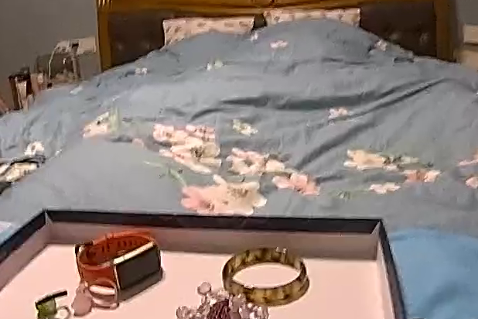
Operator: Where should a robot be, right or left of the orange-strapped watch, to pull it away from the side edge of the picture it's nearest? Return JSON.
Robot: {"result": "right"}
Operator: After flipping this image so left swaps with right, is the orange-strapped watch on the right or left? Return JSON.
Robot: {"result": "right"}
